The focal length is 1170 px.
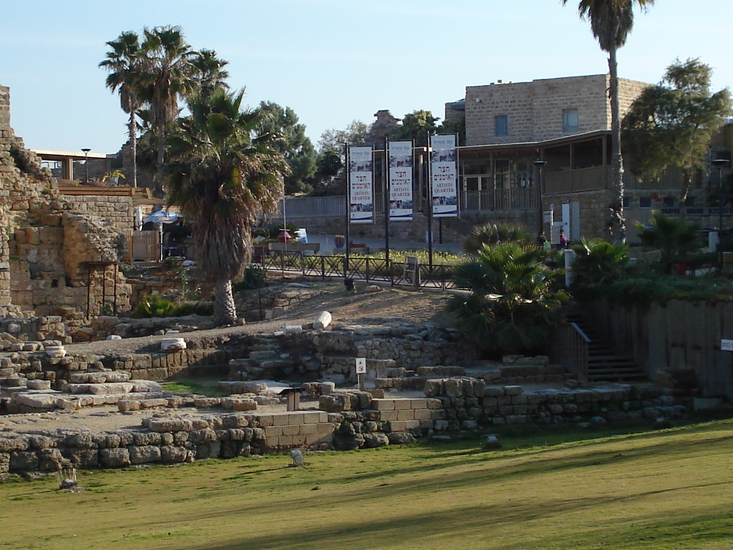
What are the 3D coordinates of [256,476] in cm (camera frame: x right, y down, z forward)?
(-173, 314, 1842)

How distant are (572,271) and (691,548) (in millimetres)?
20730

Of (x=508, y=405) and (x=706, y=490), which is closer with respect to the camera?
(x=706, y=490)

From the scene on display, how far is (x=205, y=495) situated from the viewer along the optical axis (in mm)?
16674

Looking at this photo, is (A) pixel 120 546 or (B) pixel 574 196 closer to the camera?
(A) pixel 120 546

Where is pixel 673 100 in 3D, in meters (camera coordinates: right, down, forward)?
(12.44, -7.09, 48.07)

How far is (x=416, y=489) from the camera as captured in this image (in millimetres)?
15901

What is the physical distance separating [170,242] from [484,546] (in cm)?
4162

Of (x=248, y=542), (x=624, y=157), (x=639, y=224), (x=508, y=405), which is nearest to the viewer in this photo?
(x=248, y=542)

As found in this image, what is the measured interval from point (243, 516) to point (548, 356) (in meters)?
15.8

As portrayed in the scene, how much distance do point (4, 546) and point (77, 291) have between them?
21.4m

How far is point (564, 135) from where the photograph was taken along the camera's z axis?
5315 cm

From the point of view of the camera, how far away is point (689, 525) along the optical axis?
34.7 ft

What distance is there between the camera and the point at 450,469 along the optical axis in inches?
708

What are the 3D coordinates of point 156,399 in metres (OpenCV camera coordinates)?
(-4.11, 2.42, 22.89)

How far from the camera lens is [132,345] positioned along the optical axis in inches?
1080

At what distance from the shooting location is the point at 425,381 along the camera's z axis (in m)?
24.6

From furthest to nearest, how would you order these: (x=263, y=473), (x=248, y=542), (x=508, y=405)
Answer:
(x=508, y=405)
(x=263, y=473)
(x=248, y=542)

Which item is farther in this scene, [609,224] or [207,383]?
[609,224]

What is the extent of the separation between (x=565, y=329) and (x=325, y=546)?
709 inches

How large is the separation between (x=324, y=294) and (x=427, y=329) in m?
6.20

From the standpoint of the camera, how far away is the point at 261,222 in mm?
56087

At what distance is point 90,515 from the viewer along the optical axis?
15.0 metres
